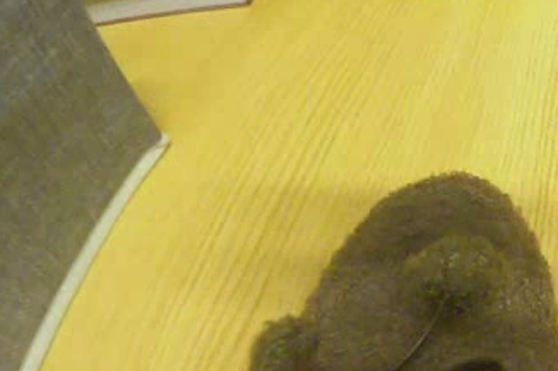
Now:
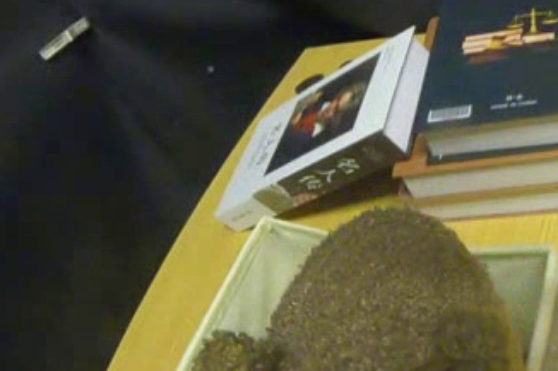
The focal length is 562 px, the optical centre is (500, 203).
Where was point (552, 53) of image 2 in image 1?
out of view
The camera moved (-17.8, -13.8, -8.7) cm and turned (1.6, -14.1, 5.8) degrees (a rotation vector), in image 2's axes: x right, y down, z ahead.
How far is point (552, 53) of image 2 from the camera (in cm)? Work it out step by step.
Same point in image 1: out of view, so can't triangulate
Depth by eye ≈ 44.5 cm
